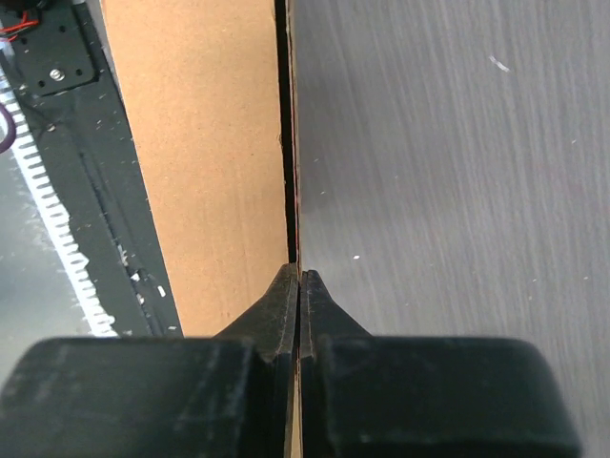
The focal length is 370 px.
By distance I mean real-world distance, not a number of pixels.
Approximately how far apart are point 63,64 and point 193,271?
0.315 m

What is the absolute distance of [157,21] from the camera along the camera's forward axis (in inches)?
5.49

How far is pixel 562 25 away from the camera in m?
0.355

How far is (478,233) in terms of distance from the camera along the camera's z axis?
15.92 inches

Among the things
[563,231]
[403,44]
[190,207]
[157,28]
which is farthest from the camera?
[563,231]

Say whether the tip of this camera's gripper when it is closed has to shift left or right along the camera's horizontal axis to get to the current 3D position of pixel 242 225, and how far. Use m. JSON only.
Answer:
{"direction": "left", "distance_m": 0.026}

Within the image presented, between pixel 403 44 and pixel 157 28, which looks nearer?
pixel 157 28

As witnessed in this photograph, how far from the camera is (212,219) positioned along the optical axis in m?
0.167

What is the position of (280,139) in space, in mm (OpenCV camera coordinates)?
(-11, -36, 153)

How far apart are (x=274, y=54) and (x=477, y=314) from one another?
390 mm

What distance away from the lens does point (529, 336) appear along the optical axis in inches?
17.06

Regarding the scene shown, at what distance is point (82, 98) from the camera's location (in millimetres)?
373

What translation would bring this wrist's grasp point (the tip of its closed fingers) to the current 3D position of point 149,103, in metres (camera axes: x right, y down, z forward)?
(-0.061, -0.068, 0.000)

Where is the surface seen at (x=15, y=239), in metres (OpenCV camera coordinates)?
(-0.323, 0.013, 0.410)

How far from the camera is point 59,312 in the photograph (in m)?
0.431

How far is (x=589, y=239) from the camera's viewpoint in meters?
0.405

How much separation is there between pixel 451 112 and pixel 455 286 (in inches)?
7.46

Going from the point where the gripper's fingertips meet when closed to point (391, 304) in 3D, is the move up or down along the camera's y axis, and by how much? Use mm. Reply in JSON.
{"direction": "down", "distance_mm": 69}

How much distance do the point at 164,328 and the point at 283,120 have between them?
363 mm

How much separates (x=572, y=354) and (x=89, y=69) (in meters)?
0.615

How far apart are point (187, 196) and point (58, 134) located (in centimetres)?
30.7

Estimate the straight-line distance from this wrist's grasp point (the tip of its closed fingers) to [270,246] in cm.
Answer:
2.7

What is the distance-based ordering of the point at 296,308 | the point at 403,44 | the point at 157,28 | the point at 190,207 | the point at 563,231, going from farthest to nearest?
1. the point at 563,231
2. the point at 403,44
3. the point at 190,207
4. the point at 157,28
5. the point at 296,308

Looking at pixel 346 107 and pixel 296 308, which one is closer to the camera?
pixel 296 308

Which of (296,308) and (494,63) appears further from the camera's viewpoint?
(494,63)

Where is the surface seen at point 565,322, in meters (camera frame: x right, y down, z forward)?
(0.301, 0.109, 0.429)

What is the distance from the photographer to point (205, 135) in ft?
0.506
